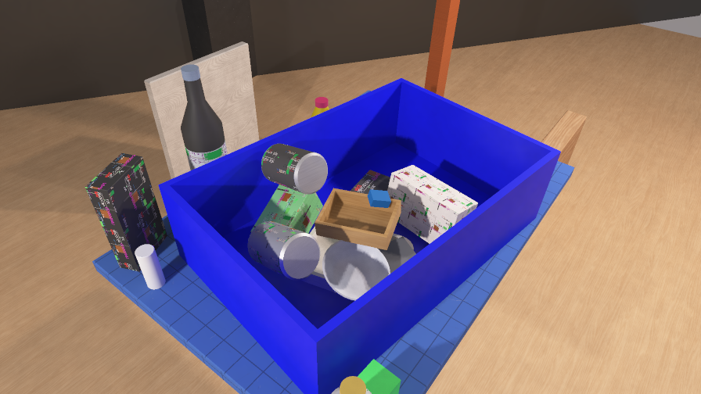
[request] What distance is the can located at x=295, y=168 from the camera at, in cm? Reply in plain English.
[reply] Around 79.1 centimetres.
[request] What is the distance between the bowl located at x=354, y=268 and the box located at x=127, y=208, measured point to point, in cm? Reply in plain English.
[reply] 39.3 centimetres
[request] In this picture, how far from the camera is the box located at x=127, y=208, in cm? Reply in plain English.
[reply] Roughly 78.3 centimetres from the viewpoint.
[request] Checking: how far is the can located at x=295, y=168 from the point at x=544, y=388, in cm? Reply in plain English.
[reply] Looks like 125.8 centimetres.
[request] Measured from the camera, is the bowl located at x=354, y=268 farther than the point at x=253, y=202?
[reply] no
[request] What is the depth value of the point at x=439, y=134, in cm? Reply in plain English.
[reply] 107.0 centimetres.
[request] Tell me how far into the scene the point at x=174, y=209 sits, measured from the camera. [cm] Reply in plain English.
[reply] Approximately 76.8 centimetres.
